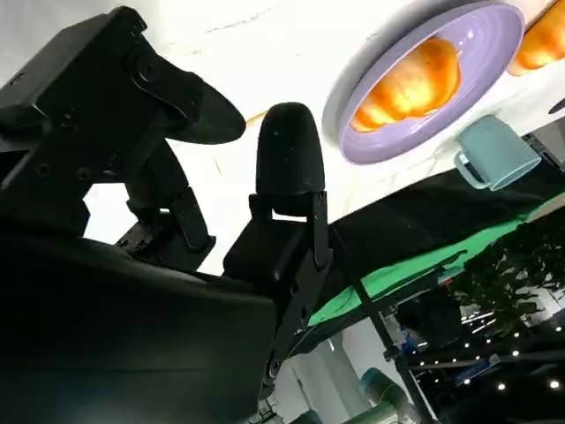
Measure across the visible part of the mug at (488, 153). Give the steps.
True size ≈ 10.9 cm
Edge pixels: (464, 130), (515, 180)
Size in pixels = √((515 - 464)² + (180 - 130)²) = 71 px
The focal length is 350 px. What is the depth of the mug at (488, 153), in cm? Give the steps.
Distance from the camera = focal length · true size / size in pixels = 350 · 10.9 / 71 = 53.7 cm
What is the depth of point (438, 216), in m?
0.806
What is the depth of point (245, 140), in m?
0.316
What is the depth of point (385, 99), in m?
0.307
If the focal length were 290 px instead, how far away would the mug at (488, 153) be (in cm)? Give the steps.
Distance from the camera = focal length · true size / size in pixels = 290 · 10.9 / 71 = 44.5 cm
